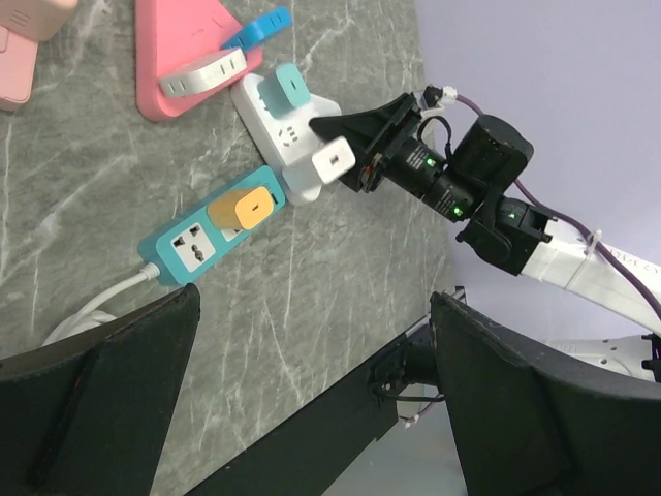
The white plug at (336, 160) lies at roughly 43 cm from the camera.
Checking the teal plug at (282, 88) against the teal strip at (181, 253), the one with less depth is the teal strip.
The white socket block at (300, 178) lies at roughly 44 cm from the camera.
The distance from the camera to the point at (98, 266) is 33 cm.
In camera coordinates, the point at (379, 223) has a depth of 65 cm.
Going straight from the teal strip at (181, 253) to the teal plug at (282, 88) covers 20 cm.
